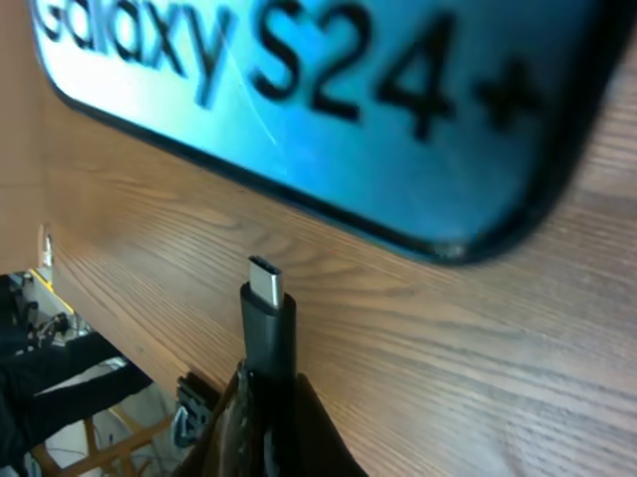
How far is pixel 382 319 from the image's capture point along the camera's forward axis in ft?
1.086

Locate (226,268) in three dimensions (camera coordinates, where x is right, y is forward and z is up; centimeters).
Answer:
(-9.4, 43.2, -3.0)

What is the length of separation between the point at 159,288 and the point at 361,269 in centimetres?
29.3

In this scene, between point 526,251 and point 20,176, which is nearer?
point 526,251

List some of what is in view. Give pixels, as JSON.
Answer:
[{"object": "phone", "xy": [313, 107]}]

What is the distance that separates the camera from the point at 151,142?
0.474 metres

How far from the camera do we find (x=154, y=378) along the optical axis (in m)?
0.561

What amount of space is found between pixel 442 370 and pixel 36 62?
0.706 m

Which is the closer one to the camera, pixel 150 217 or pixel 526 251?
pixel 526 251

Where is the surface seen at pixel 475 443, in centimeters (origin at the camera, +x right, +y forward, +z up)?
(10.6, 30.2, -14.0)

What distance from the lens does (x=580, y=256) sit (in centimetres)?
24.8

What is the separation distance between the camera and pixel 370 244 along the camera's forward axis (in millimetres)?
326

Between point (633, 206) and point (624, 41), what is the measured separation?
3.20 inches

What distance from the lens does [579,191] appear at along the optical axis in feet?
0.798

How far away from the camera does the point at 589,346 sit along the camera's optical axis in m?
0.252

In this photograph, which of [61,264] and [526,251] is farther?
[61,264]

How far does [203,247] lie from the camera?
0.450 metres

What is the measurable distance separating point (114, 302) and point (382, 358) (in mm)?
431
